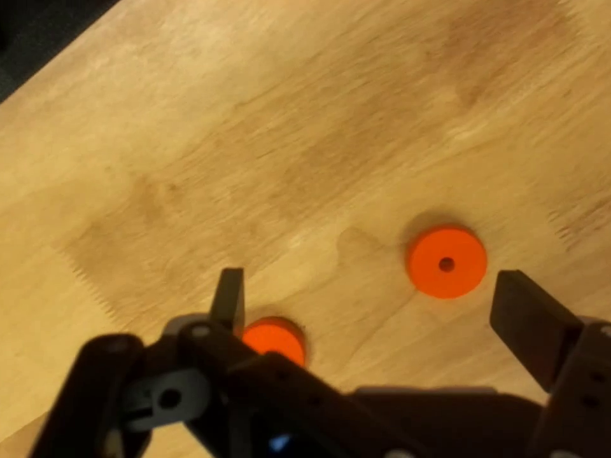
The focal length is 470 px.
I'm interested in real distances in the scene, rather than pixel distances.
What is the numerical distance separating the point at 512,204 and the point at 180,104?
0.170 metres

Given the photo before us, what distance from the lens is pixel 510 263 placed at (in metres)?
0.238

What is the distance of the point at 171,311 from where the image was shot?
0.253 metres

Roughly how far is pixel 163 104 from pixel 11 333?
0.161m

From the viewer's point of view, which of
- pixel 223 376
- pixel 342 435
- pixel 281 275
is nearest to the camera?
pixel 342 435

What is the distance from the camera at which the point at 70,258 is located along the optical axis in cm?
25.0

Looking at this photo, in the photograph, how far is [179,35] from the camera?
0.222m

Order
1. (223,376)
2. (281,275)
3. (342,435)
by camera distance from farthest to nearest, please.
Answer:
(281,275), (223,376), (342,435)

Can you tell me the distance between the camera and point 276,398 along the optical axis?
8.4 cm

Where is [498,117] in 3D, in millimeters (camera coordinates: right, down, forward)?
(89, -52, 223)

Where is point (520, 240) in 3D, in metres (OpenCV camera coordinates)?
(0.105, 0.006, 0.235)

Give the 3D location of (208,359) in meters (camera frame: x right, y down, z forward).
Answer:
(-0.022, 0.029, 0.102)

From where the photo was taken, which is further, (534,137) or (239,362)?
(534,137)

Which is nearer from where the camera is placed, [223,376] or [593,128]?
[223,376]

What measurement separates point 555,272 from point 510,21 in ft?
0.398

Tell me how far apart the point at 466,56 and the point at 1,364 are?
0.303m

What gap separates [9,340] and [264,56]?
0.216m

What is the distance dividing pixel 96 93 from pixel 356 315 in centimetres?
17.5

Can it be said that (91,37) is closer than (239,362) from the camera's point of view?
No

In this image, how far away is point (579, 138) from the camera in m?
0.224

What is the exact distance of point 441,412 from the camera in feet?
0.299

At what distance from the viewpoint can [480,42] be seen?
217 mm

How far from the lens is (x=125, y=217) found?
0.243 metres
